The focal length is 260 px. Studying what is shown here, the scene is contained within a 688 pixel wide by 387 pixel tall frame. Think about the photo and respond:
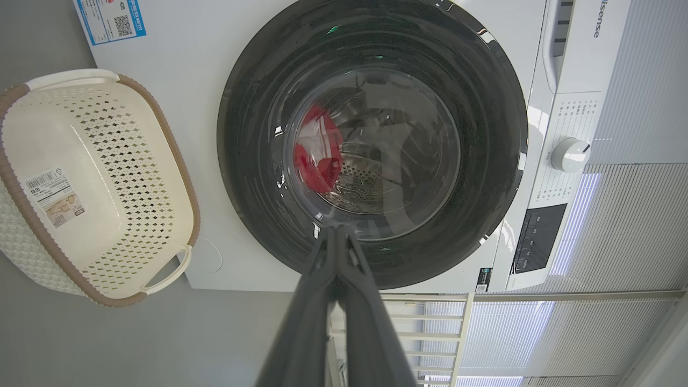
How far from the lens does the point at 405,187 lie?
1.583 ft

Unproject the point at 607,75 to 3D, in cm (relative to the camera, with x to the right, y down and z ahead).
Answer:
(36.7, -15.4, 34.1)

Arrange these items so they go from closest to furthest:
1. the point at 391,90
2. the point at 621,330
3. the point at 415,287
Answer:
the point at 391,90
the point at 415,287
the point at 621,330

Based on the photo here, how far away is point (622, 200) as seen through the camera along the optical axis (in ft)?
4.020

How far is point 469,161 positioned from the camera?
39.5 cm

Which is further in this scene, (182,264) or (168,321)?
(168,321)

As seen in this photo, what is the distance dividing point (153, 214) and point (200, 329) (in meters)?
0.376

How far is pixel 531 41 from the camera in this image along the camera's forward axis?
31.2 cm

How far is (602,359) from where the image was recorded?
1.583 metres

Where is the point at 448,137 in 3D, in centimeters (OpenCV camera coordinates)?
(16.4, -7.6, 40.4)

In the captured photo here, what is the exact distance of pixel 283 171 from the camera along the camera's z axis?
45.0 centimetres

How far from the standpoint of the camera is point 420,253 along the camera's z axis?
452 mm

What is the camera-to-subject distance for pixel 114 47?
1.234 ft

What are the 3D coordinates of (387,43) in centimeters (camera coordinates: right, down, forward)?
(5.8, -18.6, 33.7)

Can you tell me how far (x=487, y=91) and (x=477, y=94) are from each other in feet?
0.043

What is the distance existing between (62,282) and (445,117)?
52.7 cm

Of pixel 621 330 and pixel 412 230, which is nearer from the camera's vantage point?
pixel 412 230

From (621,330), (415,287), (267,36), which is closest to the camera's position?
(267,36)

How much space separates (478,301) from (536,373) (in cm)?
79.3

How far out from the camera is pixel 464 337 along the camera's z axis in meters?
1.446

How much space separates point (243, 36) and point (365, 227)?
36.3 centimetres

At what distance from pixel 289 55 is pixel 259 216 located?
249 mm

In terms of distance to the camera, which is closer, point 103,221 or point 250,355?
point 103,221
